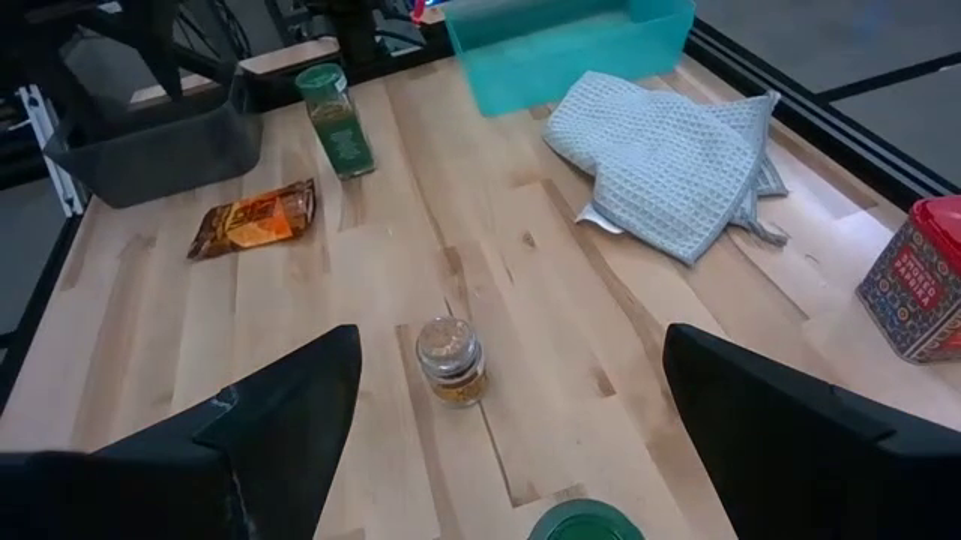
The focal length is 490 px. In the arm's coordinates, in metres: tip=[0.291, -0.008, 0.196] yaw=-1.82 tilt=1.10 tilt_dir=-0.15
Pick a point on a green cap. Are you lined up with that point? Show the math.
Green cap: pixel (581, 518)
Going straight down, the gripper lands at: (557, 497)
Error right in the image ~ 0.008 m
Error up in the image ~ -0.008 m
Image right, in the arm's axes = (cos(yaw), sin(yaw)) = (cos(-1.82), sin(-1.82)) = (-0.247, -0.969)
Image up, in the arm's axes = (-sin(yaw), cos(yaw)) = (0.969, -0.247)
Move = error right * image right + error up * image up = 0.008 * (-0.247, -0.969) + (-0.008) * (0.969, -0.247) = (-0.010, -0.006) m
New position = tip + move = (0.291, -0.008) + (-0.010, -0.006) = (0.281, -0.014) m
Distance to move = sqrt((-0.010)**2 + (-0.006)**2) = 0.012 m
Lined up (within 0.02 m)? 0.012 < 0.02, so yes
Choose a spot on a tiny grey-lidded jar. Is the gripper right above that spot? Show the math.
Tiny grey-lidded jar: pixel (448, 344)
Going straight down, the gripper lands at: (557, 497)
Error right in the image ~ -0.058 m
Error up in the image ~ 0.105 m
Image right, in the arm's axes = (cos(yaw), sin(yaw)) = (cos(-1.82), sin(-1.82)) = (-0.247, -0.969)
Image up, in the arm's axes = (-sin(yaw), cos(yaw)) = (0.969, -0.247)
Move = error right * image right + error up * image up = -0.058 * (-0.247, -0.969) + 0.105 * (0.969, -0.247) = (0.116, 0.030) m
New position = tip + move = (0.291, -0.008) + (0.116, 0.030) = (0.407, 0.022) m
Distance to move = sqrt(0.116**2 + 0.030**2) = 0.120 m
Lined up (within 0.02 m)? 0.120 >= 0.02, so no
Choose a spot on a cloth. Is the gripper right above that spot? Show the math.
Cloth: pixel (668, 150)
Going straight down, the gripper lands at: (557, 497)
Error right in the image ~ 0.124 m
Error up in the image ~ 0.306 m
Image right, in the arm's axes = (cos(yaw), sin(yaw)) = (cos(-1.82), sin(-1.82)) = (-0.247, -0.969)
Image up, in the arm's axes = (-sin(yaw), cos(yaw)) = (0.969, -0.247)
Move = error right * image right + error up * image up = 0.124 * (-0.247, -0.969) + 0.306 * (0.969, -0.247) = (0.266, -0.196) m
New position = tip + move = (0.291, -0.008) + (0.266, -0.196) = (0.557, -0.204) m
Distance to move = sqrt(0.266**2 + (-0.196)**2) = 0.330 m
Lined up (within 0.02 m)? 0.330 >= 0.02, so no
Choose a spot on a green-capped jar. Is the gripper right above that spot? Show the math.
Green-capped jar: pixel (322, 81)
Going straight down, the gripper lands at: (557, 497)
Error right in the image ~ -0.176 m
Error up in the image ~ 0.364 m
Image right, in the arm's axes = (cos(yaw), sin(yaw)) = (cos(-1.82), sin(-1.82)) = (-0.247, -0.969)
Image up, in the arm's axes = (-sin(yaw), cos(yaw)) = (0.969, -0.247)
Move = error right * image right + error up * image up = -0.176 * (-0.247, -0.969) + 0.364 * (0.969, -0.247) = (0.396, 0.081) m
New position = tip + move = (0.291, -0.008) + (0.396, 0.081) = (0.687, 0.073) m
Distance to move = sqrt(0.396**2 + 0.081**2) = 0.404 m
Lined up (within 0.02 m)? 0.404 >= 0.02, so no
